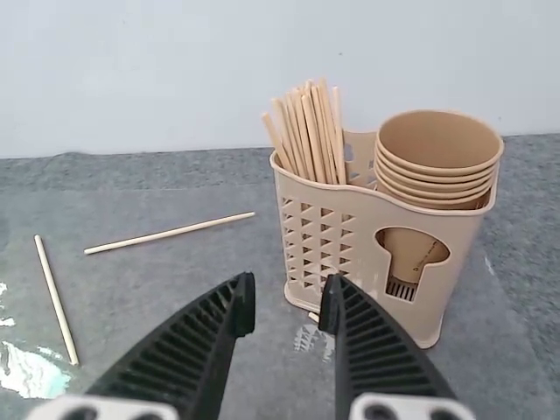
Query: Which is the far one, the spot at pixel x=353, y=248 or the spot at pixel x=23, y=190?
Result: I think the spot at pixel x=23, y=190.
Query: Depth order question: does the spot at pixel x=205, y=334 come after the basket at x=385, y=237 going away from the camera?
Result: Nope.
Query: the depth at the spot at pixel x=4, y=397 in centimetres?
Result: Looks like 32.1 cm.
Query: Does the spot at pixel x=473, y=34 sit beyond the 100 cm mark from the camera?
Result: Nope.
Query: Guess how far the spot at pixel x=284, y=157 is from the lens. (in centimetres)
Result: Approximately 28.8 cm.
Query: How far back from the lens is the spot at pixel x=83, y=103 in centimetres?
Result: Somewhere near 52.8 cm.
